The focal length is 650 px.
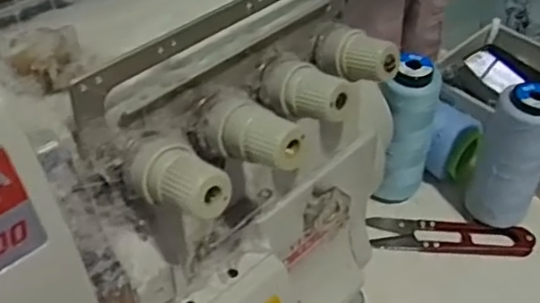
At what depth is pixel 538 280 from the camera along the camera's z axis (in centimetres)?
43.3

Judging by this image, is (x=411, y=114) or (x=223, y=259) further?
(x=411, y=114)

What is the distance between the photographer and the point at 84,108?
208mm

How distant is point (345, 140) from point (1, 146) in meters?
0.190

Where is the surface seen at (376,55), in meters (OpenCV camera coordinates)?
(0.043, -0.038, 0.257)

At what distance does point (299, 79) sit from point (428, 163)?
0.251 metres

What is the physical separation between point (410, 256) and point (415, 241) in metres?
0.015

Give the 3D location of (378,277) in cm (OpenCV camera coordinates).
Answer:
(7.0, 8.0, 41.8)

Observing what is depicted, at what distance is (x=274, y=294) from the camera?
303mm

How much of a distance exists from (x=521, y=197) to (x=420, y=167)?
2.82 inches

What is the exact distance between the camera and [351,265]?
398 millimetres

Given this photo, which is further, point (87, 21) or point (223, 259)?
point (223, 259)

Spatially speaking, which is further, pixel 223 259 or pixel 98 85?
pixel 223 259

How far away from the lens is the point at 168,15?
0.269 m

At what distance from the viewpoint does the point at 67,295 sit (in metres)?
0.202

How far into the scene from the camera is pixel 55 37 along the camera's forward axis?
0.762ft

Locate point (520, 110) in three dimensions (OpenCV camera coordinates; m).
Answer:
(0.153, -0.025, 0.391)

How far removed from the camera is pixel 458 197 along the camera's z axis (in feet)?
1.576

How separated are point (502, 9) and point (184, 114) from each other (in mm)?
2025

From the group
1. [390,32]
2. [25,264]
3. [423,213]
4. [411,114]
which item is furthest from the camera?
[390,32]

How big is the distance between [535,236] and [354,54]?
0.257 m

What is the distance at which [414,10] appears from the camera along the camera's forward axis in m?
0.534

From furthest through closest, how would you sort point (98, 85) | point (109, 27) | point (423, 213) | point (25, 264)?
point (423, 213) > point (109, 27) > point (98, 85) > point (25, 264)
